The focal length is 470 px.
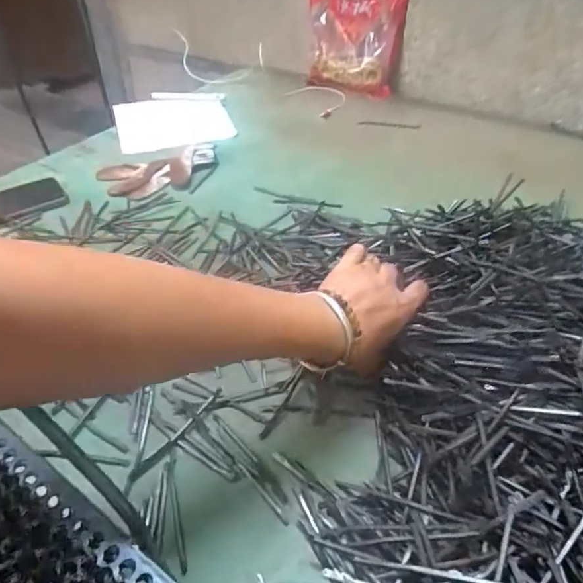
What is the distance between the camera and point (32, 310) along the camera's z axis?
0.19 meters

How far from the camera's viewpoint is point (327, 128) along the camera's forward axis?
845mm

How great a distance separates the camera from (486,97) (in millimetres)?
893

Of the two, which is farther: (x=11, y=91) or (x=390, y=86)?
(x=11, y=91)

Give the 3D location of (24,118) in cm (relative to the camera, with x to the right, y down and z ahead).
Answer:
(-122.6, -79.8, 215.5)

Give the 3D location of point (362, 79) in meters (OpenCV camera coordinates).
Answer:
(0.141, -0.419, 0.933)

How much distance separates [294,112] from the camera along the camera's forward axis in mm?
905

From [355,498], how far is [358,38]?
0.87 m

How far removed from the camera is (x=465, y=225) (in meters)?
0.51

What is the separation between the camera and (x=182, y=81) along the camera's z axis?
1.31 m

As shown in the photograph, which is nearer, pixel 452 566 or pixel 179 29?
pixel 452 566

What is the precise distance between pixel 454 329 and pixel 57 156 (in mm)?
686

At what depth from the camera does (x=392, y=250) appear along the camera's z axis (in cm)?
50.6

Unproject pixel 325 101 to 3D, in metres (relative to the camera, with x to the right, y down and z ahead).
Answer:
(0.067, -0.374, 0.930)

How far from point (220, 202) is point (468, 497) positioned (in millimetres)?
492

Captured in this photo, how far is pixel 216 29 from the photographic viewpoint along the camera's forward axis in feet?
3.80

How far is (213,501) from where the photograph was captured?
355 mm

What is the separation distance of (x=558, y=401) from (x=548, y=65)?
0.72 metres

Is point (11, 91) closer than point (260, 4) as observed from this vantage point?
No

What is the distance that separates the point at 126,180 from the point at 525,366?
23.03 inches

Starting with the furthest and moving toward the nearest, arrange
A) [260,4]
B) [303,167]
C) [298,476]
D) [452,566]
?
[260,4]
[303,167]
[298,476]
[452,566]

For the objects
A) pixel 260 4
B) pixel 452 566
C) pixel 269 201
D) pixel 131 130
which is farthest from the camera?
pixel 260 4

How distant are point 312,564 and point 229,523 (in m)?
0.07
